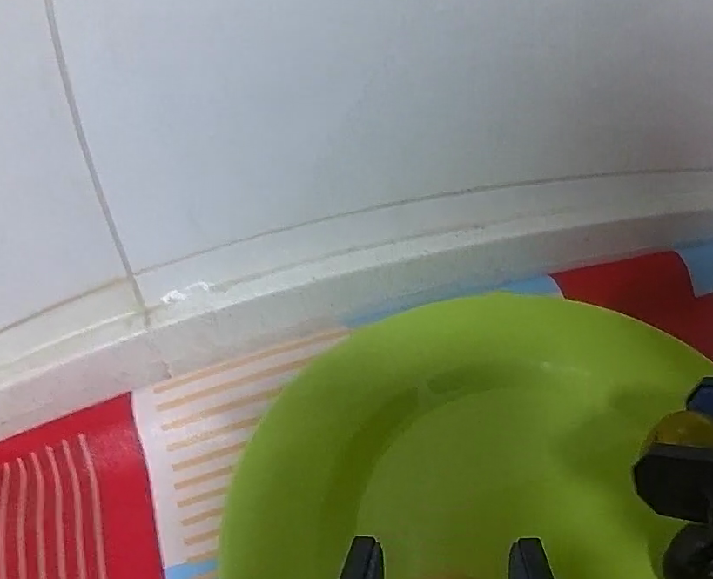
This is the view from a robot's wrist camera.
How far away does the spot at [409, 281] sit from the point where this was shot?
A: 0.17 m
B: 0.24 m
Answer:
B
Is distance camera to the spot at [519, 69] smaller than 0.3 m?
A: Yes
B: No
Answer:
A
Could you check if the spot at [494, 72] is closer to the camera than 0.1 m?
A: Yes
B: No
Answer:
B
